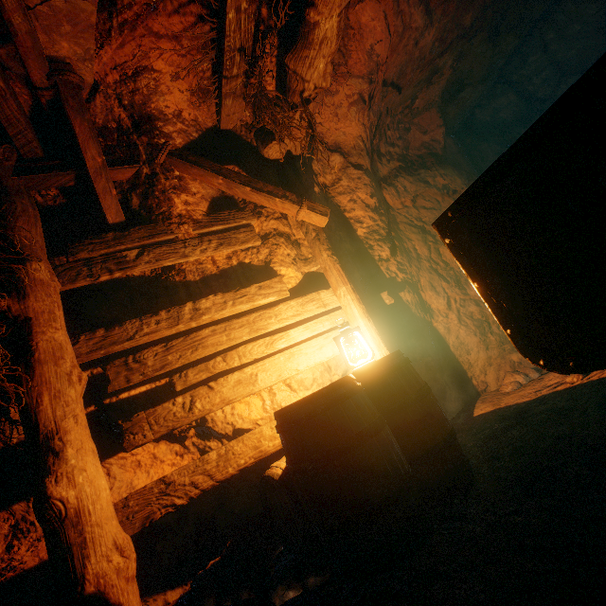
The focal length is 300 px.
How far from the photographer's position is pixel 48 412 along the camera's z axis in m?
2.02

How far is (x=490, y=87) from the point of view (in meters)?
5.61

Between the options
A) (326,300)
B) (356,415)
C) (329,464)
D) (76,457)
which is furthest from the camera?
(326,300)

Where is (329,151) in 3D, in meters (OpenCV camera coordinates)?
(0.36, -2.13, 4.24)

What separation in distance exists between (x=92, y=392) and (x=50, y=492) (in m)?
1.12

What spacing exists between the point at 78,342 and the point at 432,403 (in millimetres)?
2848

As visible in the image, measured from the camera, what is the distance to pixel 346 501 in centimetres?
163

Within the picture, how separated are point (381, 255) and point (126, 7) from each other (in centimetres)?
345

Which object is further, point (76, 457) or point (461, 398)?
point (461, 398)

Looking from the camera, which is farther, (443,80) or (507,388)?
(443,80)

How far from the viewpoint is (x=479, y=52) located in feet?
15.4

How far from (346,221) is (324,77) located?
171 centimetres

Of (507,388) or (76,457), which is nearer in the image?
(76,457)

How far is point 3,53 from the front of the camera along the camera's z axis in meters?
2.35

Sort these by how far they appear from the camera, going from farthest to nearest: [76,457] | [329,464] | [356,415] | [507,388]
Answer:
[507,388]
[76,457]
[356,415]
[329,464]

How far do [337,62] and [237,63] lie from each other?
54.8 inches

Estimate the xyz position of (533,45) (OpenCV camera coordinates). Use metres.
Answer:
(4.13, -4.61, 5.43)

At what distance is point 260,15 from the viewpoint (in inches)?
114

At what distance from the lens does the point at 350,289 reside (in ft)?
10.6

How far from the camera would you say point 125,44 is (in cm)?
252

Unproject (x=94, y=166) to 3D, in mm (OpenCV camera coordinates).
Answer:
(-1943, -1274, 2820)

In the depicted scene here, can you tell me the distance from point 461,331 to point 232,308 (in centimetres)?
337

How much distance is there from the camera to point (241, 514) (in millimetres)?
2867
